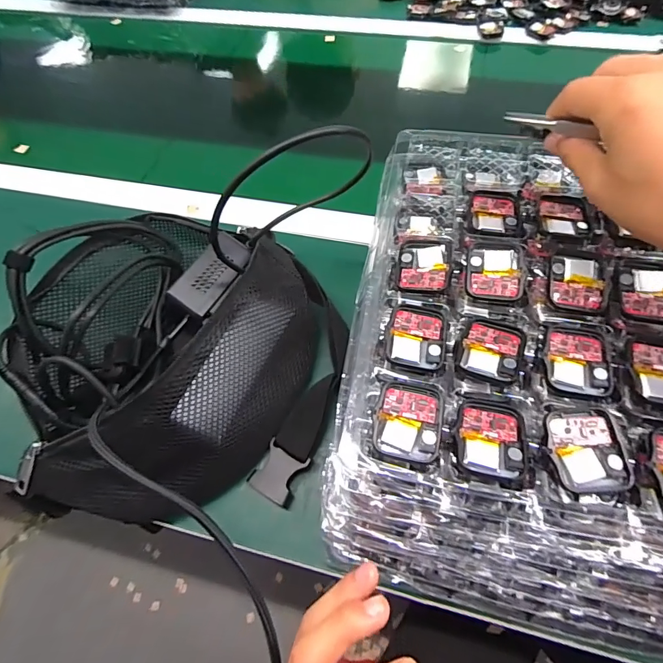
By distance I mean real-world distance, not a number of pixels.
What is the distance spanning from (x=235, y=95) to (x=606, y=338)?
1835 mm

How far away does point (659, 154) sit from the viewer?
0.620 feet

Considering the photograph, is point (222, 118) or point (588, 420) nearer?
point (588, 420)

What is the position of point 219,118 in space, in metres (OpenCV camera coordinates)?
(-0.481, -0.928, 1.724)

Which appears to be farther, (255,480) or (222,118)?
(222,118)

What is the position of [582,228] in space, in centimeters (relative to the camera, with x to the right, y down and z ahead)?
(18.2, -7.5, 28.5)

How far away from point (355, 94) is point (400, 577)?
3.799 ft

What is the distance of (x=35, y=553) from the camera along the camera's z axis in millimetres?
982

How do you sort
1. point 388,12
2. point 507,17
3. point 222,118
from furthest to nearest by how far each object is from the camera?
1. point 222,118
2. point 388,12
3. point 507,17

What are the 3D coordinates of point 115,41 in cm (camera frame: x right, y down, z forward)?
(-42.8, -58.1, 78.6)

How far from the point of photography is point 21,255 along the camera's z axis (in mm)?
319

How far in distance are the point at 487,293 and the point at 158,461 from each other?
0.260m

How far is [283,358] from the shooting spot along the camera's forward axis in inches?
13.96

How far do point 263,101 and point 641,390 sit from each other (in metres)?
1.848

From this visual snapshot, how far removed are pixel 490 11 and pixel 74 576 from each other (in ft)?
4.508

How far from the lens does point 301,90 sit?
42.69 inches

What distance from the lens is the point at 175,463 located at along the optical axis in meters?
0.316

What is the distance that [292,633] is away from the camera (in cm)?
64.4

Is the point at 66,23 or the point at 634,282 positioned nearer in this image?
the point at 634,282

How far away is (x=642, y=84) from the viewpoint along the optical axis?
0.186 m

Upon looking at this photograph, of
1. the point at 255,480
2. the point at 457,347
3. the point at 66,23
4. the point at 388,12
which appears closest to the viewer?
the point at 457,347

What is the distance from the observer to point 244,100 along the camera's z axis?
5.559 feet

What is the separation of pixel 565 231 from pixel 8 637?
1241 millimetres
